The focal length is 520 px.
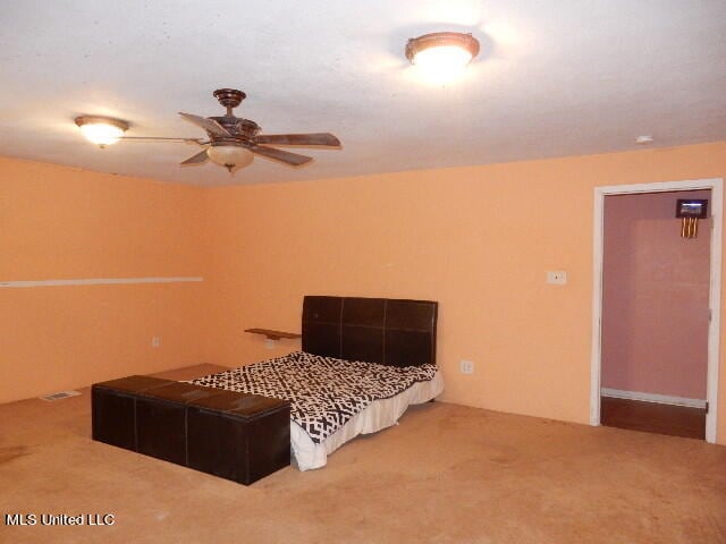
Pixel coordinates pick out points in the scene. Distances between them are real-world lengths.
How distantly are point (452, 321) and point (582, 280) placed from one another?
49.3 inches

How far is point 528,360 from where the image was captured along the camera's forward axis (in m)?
4.64

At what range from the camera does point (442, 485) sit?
125 inches

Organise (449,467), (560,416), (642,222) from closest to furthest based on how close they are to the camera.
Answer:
(449,467) < (560,416) < (642,222)

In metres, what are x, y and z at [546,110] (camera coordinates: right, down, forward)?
(1.07, -0.95, 3.04)

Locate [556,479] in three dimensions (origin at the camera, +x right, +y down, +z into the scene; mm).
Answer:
(1223, 1317, 3281)

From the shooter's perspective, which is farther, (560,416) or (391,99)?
(560,416)

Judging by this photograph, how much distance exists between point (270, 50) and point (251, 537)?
90.6 inches

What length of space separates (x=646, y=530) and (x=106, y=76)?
3.58 m

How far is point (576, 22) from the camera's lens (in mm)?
1938

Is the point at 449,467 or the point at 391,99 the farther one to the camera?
the point at 449,467

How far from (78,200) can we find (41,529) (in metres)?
3.72

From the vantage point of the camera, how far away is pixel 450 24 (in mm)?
1965

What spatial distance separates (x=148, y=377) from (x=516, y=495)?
2.83 metres

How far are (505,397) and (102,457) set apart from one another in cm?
332

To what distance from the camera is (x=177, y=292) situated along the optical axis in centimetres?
646

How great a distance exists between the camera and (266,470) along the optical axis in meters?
3.25

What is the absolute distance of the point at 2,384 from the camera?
4.86 metres

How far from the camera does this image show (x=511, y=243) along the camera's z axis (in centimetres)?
471

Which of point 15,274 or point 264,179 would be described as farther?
point 264,179

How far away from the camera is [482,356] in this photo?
16.0 feet

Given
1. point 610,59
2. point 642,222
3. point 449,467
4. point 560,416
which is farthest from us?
point 642,222

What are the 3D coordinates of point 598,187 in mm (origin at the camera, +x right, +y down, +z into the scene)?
(1949, -700, 4297)
